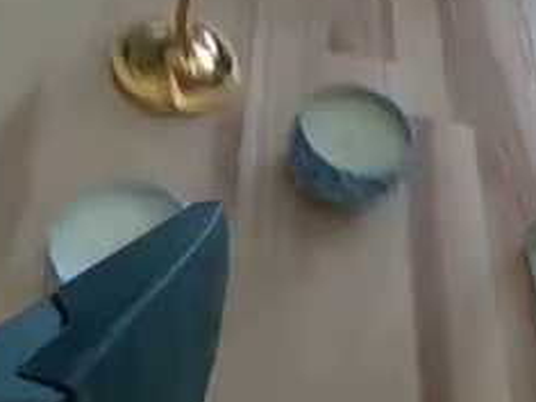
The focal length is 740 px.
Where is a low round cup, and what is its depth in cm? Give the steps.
Location: (344, 182)
Edge pixels: (291, 141), (410, 153)
Size in the image = √((410 - 291)² + (153 - 141)²) = 120 px
Actual size ≈ 5.9 cm
Distance = focal length · actual size / size in the image = 740 · 5.9 / 120 = 36.4 cm
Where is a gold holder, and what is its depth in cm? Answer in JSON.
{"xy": [173, 57], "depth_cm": 38.9}
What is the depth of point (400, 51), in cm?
46.0
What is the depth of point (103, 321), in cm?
6.8
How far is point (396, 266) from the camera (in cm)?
35.7
